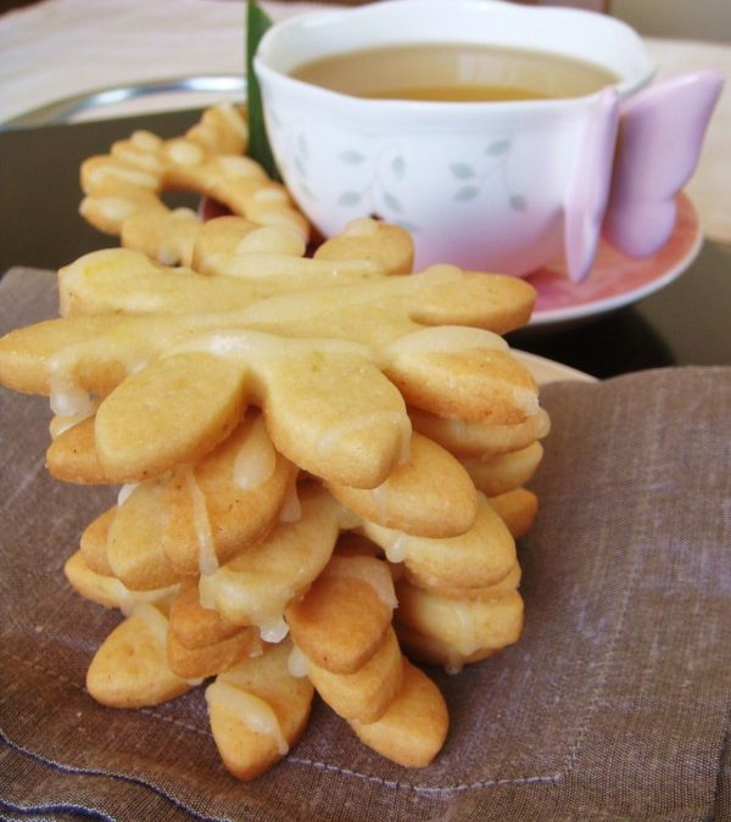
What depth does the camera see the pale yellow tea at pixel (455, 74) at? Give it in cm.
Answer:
36.6
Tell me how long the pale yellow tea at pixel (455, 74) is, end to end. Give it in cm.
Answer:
8.4
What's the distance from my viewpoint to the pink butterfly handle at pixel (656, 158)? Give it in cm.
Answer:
32.6
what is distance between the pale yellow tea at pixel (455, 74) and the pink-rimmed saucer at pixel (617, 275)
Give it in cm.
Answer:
6.8
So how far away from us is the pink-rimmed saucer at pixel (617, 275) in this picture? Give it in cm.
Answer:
35.5
